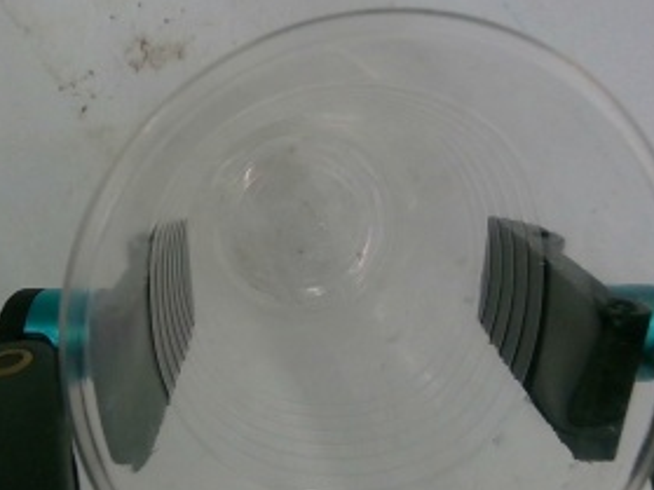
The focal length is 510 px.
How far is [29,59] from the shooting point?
174mm

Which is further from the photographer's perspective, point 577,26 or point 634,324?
point 577,26

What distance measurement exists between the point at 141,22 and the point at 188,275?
0.095 metres

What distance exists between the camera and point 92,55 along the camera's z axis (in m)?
0.177

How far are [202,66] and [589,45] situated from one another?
0.148 metres

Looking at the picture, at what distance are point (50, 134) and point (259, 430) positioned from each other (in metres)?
0.130

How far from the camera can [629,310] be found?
0.243 ft

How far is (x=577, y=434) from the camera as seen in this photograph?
0.080m

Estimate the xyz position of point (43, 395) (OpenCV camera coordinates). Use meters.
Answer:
(-0.034, 0.018, 0.058)

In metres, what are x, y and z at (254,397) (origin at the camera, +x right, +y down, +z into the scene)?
(-0.026, 0.054, 0.181)

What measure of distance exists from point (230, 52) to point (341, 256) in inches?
3.35

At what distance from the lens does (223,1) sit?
18.4cm

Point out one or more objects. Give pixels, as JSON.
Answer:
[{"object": "single clear cup", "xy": [373, 104]}]

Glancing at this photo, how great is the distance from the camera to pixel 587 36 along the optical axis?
0.202m

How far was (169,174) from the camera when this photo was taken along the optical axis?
0.178 m

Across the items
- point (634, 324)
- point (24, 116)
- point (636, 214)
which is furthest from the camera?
point (636, 214)

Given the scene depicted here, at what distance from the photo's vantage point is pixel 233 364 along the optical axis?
18.0cm

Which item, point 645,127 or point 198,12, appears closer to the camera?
point 198,12
